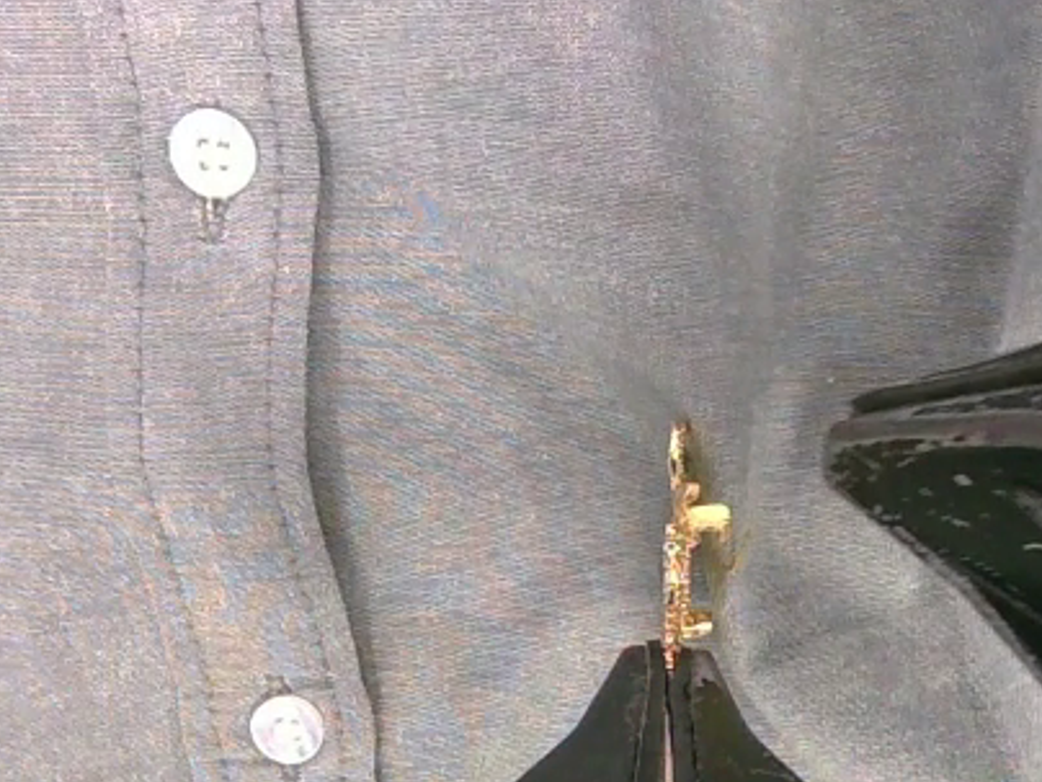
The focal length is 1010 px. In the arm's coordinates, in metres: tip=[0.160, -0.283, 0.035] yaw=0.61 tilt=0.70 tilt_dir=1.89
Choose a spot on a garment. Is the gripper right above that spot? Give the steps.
Garment: at (602, 181)
Where the gripper would land: (644, 635)
Error right in the picture ≈ -0.005 m
Error up in the picture ≈ 0.072 m
Picture right, in the arm's axes = (cos(yaw), sin(yaw)) = (cos(0.61), sin(0.61)) = (0.820, 0.573)
Picture up, in the arm's axes = (-sin(yaw), cos(yaw)) = (-0.573, 0.820)
Move = error right × picture right + error up × picture up = -0.005 × (0.820, 0.573) + 0.072 × (-0.573, 0.820) = (-0.045, 0.056) m
New position = tip + move = (0.160, -0.283) + (-0.045, 0.056) = (0.115, -0.227) m
Distance to move = √((-0.045)² + 0.056²) = 0.072 m
Lined up (within 0.02 m)? 0.072 ≥ 0.02, so no
